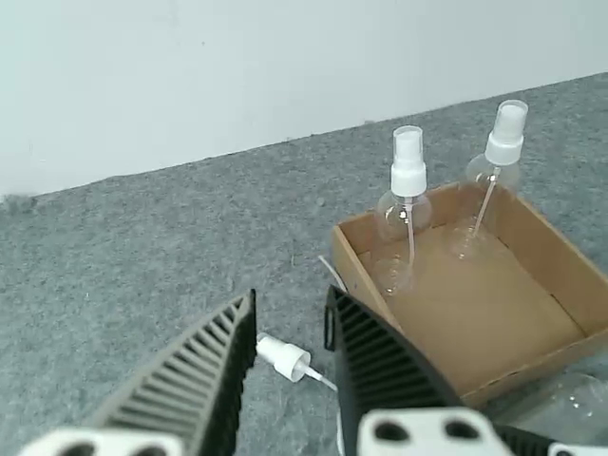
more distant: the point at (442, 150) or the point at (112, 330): The point at (442, 150).
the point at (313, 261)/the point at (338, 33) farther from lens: The point at (338, 33).
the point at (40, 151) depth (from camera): 16.9 inches.
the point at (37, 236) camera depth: 14.5 inches.
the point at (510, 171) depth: 12.8 inches.
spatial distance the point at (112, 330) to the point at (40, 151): 8.9 inches.
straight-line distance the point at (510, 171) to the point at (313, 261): 6.4 inches.
